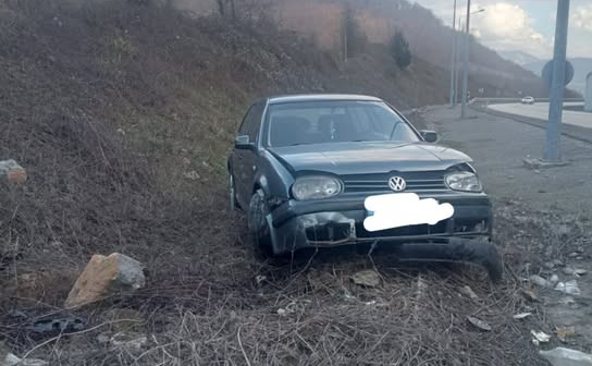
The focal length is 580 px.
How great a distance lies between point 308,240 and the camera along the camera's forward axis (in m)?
4.09

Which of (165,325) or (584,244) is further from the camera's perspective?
(584,244)

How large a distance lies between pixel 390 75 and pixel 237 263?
5080 centimetres

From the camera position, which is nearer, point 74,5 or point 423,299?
point 423,299

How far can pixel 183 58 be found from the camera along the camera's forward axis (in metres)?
17.5

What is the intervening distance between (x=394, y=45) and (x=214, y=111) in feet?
146

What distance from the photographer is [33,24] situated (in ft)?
44.1

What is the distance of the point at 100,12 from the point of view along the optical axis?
54.8ft

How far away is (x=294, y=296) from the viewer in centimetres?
413

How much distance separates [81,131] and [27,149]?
3.96ft

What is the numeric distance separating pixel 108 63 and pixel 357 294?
11.5 metres

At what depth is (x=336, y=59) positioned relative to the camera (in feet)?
126

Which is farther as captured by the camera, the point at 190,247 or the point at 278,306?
the point at 190,247

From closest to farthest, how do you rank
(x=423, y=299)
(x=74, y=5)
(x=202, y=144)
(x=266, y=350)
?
(x=266, y=350) → (x=423, y=299) → (x=202, y=144) → (x=74, y=5)

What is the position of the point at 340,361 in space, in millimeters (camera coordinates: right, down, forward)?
(239, 965, 3138)

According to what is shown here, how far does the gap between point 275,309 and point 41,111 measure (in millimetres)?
6713

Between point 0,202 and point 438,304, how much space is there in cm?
467

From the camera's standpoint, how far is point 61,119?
29.8 feet

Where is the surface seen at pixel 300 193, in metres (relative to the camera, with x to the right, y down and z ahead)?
(0.04, 0.08, 4.23)

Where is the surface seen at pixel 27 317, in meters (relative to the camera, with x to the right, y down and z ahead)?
(-1.80, 0.90, 3.86)

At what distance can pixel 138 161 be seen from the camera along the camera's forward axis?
9.12 m

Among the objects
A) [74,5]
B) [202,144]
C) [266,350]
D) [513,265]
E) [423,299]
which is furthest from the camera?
[74,5]

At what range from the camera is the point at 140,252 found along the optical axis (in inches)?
220
